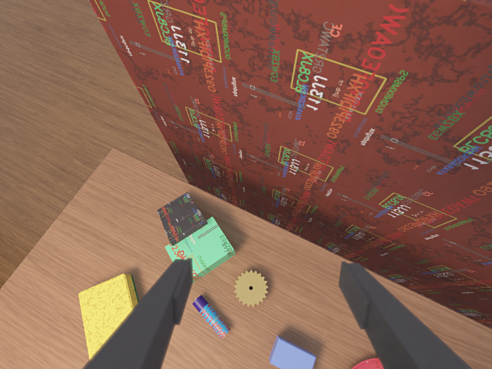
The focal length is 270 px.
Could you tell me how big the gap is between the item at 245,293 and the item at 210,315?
3.4 centimetres.

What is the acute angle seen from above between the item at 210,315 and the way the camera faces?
41 deg.

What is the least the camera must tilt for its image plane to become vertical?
67 deg.

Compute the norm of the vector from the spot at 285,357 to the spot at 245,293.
9.5 centimetres.

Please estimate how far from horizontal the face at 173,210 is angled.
32 deg.

